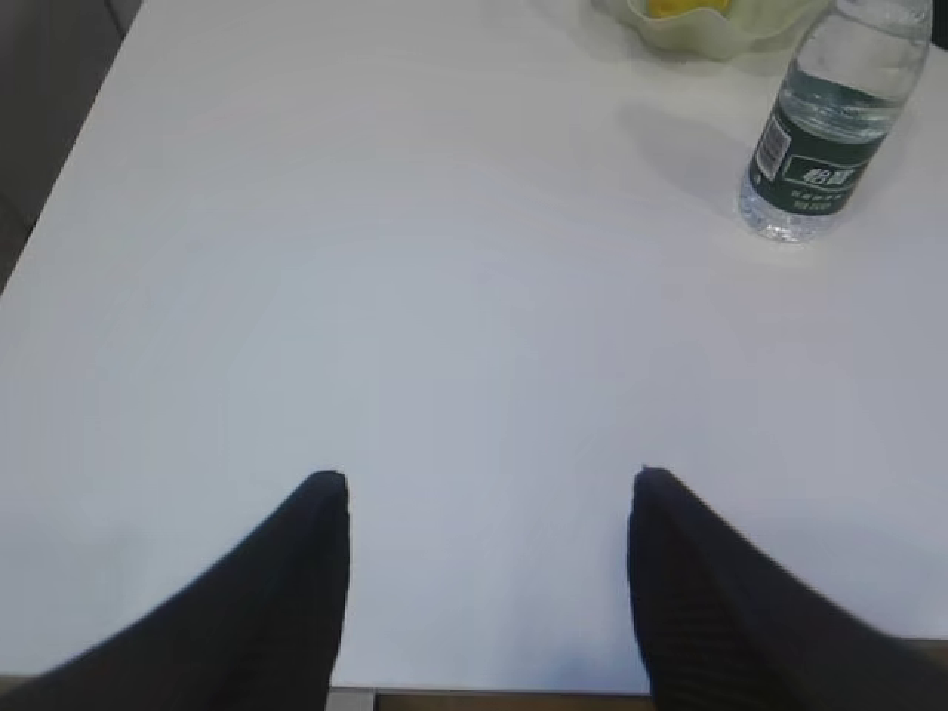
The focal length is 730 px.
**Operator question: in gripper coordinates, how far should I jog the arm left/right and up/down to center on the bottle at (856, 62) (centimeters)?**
17.5 to the right, 6.7 up

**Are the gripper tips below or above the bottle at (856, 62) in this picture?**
below

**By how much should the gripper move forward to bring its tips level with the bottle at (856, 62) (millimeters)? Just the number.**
266

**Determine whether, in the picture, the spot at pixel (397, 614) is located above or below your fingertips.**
below

